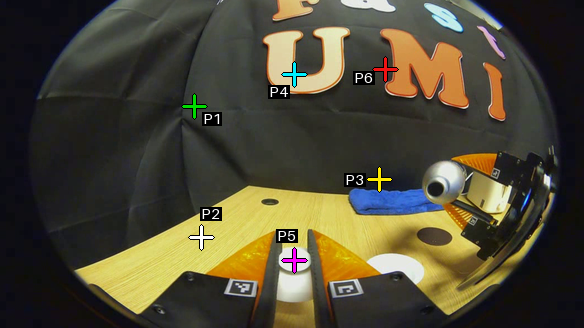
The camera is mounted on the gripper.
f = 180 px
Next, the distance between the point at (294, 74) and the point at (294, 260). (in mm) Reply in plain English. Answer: Between the point at (294, 74) and the point at (294, 260), the distance is 638 millimetres.
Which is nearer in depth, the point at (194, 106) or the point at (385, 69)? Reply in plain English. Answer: Of the point at (194, 106) and the point at (385, 69), the one in front from the camera's view is the point at (385, 69).
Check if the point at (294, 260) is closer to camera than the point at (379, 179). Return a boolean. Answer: True
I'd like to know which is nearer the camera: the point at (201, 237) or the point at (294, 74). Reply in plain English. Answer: Between the point at (294, 74) and the point at (201, 237), the nearer to the camera turns out to be the point at (201, 237).
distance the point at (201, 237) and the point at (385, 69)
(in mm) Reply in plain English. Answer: The segment joining the point at (201, 237) and the point at (385, 69) has a length of 766 millimetres.
